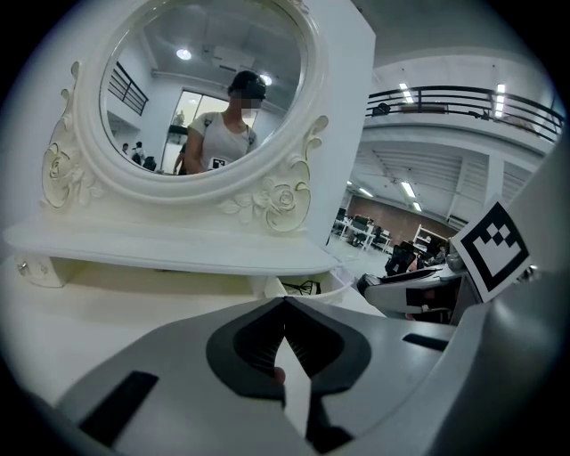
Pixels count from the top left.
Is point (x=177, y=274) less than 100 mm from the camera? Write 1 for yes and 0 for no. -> 0
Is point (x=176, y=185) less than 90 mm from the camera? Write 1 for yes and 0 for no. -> 0
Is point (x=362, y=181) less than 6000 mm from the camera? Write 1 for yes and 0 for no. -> 1
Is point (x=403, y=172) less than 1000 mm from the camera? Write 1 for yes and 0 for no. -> 0
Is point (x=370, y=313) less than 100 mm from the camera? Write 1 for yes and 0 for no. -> 0
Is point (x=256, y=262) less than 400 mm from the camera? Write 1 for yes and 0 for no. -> 1
